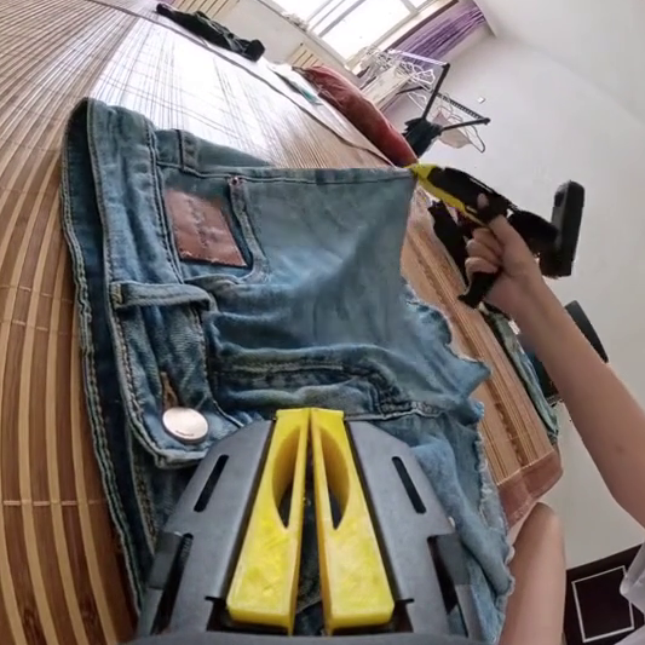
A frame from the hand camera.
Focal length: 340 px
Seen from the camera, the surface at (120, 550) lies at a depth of 11 cm.
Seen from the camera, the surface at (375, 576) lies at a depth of 6 cm.
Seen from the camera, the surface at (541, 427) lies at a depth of 88 cm.
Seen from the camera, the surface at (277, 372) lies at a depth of 25 cm.
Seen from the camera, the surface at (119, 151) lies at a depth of 25 cm.
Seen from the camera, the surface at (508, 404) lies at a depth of 76 cm.
